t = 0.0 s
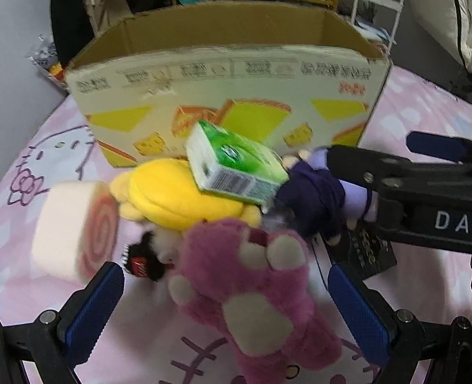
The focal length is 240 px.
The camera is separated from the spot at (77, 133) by 10.6 inches.
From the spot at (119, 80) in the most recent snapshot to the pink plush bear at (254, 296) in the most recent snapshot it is 6.2 inches.
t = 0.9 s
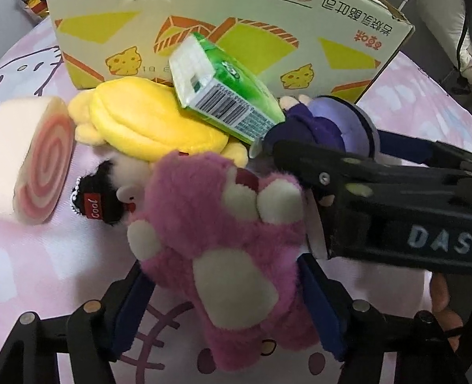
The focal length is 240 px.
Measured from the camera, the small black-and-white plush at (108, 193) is 4.5 inches away.
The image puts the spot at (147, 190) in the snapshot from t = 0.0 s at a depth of 6.0 inches.
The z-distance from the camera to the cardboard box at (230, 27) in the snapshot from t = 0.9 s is 4.9 inches.
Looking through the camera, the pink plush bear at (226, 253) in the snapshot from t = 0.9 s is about 3.4 inches away.
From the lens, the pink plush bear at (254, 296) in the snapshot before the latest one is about 4.5 inches away.
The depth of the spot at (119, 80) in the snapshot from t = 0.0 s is 5.4 inches.
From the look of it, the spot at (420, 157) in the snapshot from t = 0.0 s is 9.2 inches from the camera.
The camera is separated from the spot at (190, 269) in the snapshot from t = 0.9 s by 3.4 inches.
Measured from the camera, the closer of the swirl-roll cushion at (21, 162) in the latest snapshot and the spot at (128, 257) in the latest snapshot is the swirl-roll cushion at (21, 162) in the latest snapshot.
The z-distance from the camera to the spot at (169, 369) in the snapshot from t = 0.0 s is 5.2 inches.
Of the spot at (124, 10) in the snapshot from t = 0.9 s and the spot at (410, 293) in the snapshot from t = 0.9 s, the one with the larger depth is the spot at (410, 293) in the snapshot from t = 0.9 s.
